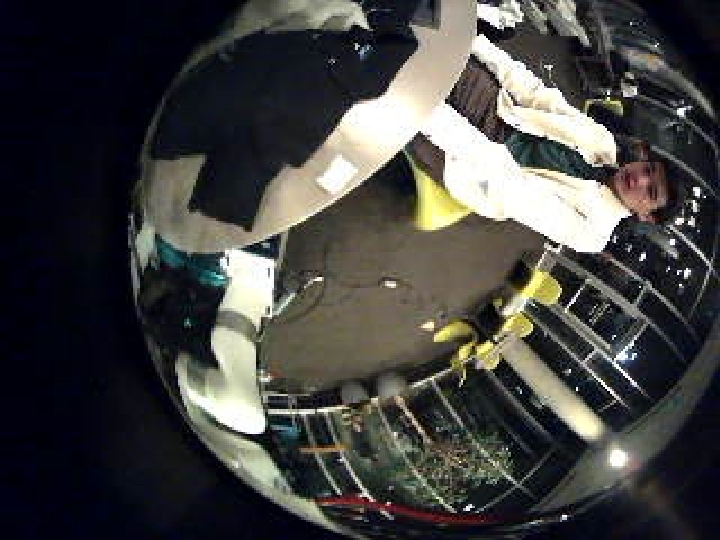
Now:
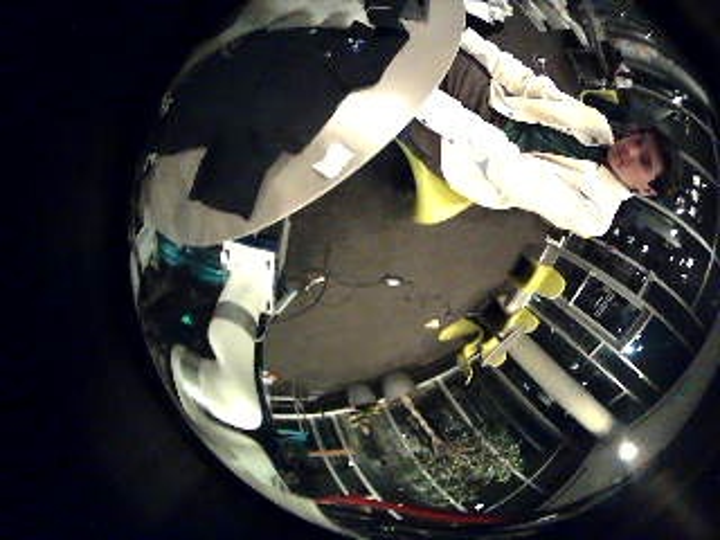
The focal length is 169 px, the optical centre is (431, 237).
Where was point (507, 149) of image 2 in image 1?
[509, 169]
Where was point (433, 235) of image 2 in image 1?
[432, 239]
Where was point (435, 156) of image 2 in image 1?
[438, 169]
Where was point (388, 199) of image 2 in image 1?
[388, 200]
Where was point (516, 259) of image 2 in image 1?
[513, 264]
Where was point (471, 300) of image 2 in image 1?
[467, 303]
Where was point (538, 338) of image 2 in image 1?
[533, 343]
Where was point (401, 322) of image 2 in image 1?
[397, 323]
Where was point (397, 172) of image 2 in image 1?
[399, 174]
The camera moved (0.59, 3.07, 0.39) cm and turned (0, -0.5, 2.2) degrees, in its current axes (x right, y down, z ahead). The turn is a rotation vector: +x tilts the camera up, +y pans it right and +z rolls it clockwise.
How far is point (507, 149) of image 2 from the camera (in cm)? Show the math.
In image 1: (509, 169)
Lens distortion: too large to triangulate
Estimated depth ~ 35.8 cm
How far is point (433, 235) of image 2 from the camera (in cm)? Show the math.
In image 1: (432, 239)
Lens distortion: small
Corrected for the turn = (432, 239) rotated by (0, 0.5, -2.2) degrees = (434, 239)
Shift in y = 239 - 235 = 4 px, too small to triangulate
Estimated depth ~ 140.1 cm
